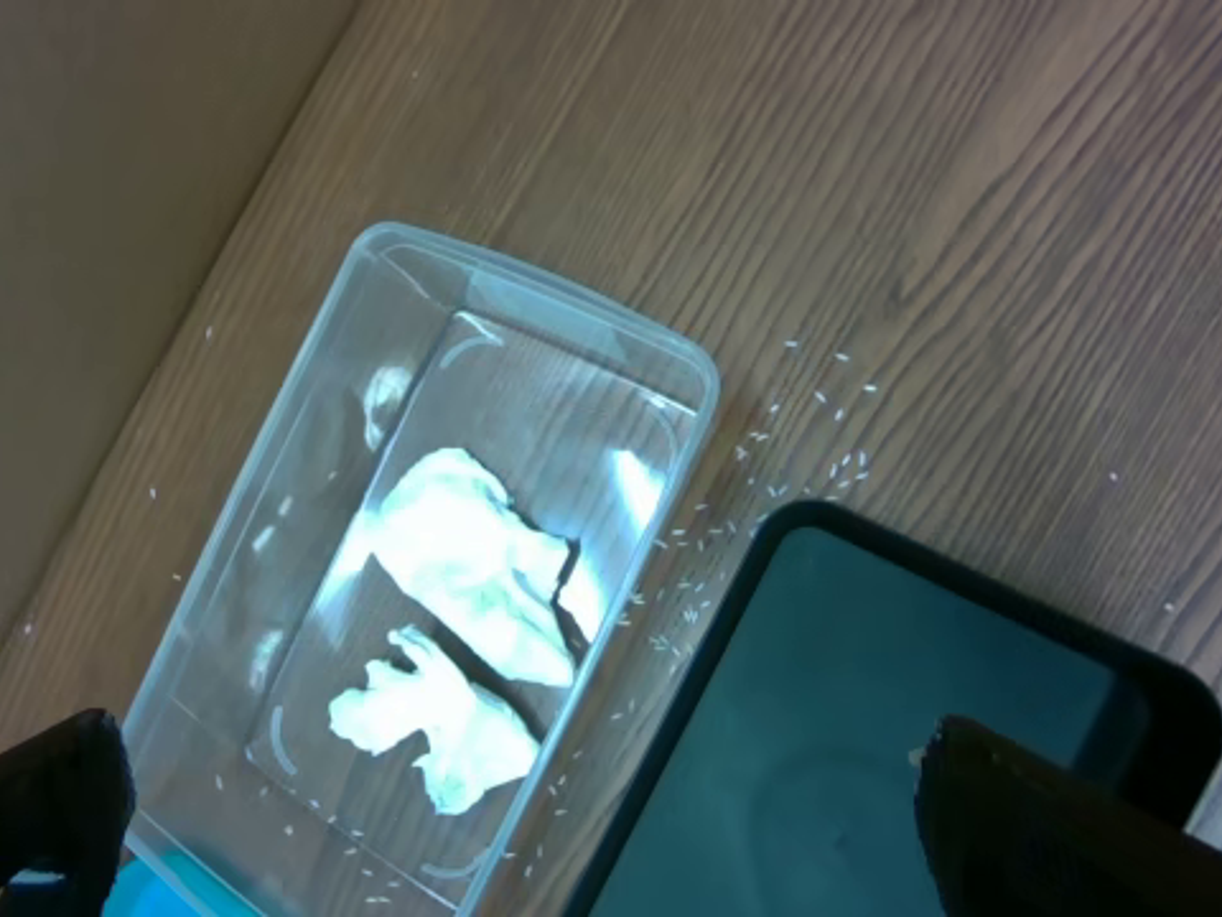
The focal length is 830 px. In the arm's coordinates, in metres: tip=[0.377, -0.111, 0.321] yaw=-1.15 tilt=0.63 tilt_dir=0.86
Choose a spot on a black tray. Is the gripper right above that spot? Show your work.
Black tray: pixel (790, 811)
Spot straight below the gripper: (716, 612)
Gap right in the image ≈ 0.032 m
Gap up in the image ≈ -0.090 m
Image right, in the arm's axes = (cos(yaw), sin(yaw)) = (cos(-1.15), sin(-1.15)) = (0.408, -0.913)
Image up, in the arm's axes = (-sin(yaw), cos(yaw)) = (0.913, 0.408)
Move = gap right × image right + gap up × image up = 0.032 × (0.408, -0.913) + (-0.090) × (0.913, 0.408) = (-0.069, -0.066) m
Target = tip + move = (0.377, -0.111) + (-0.069, -0.066) = (0.308, -0.177) m
Length of the move = √((-0.069)² + (-0.066)²) = 0.095 m
Lined up (within 0.02 m)? 0.095 ≥ 0.02, so no
